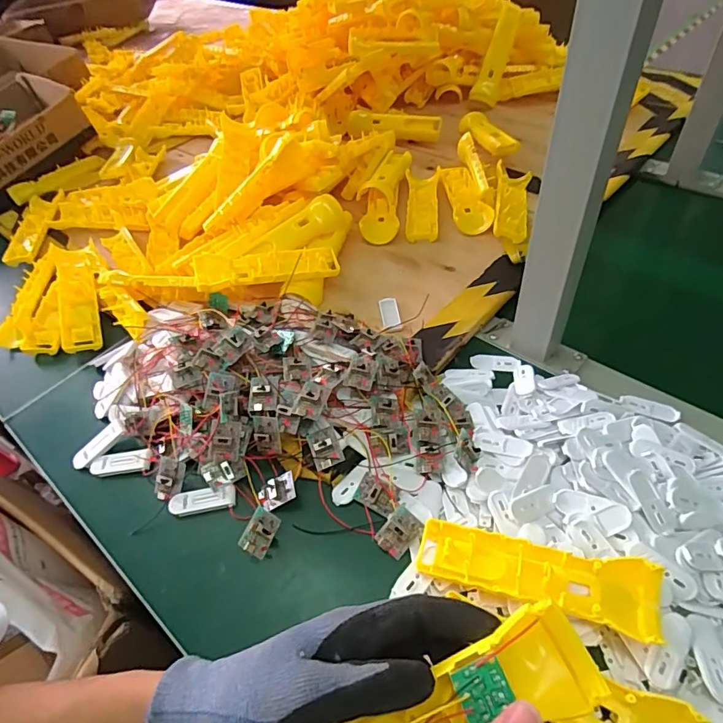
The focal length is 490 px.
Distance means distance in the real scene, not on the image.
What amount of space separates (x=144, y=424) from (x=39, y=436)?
13.2 centimetres

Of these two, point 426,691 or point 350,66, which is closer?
point 426,691

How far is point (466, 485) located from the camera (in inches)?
16.21

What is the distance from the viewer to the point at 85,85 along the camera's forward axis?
39.46 inches

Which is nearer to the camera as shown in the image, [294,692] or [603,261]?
[294,692]

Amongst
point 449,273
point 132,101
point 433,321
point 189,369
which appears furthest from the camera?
point 132,101

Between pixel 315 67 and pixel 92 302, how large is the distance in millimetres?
584

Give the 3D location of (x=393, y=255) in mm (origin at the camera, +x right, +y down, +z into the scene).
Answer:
(42, -138, 640)

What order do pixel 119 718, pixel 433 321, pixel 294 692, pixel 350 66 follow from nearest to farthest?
pixel 294 692
pixel 119 718
pixel 433 321
pixel 350 66

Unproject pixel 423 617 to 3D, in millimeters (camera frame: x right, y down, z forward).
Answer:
(33, 135, 260)

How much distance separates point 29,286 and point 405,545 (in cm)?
57.8

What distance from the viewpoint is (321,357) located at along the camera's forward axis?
1.652ft

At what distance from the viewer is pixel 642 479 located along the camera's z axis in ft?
1.249

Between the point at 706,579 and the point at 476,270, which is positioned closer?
the point at 706,579

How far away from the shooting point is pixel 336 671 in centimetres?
23.7

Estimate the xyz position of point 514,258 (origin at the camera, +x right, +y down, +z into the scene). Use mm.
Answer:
(185, -125, 596)

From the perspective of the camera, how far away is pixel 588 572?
0.343m

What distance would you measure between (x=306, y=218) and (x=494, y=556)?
0.441 m

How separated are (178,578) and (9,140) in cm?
78.8

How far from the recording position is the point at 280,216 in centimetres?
62.1

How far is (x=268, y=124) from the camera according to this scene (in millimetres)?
735

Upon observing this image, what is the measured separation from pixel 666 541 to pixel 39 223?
2.844 feet

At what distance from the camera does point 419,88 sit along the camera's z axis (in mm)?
909
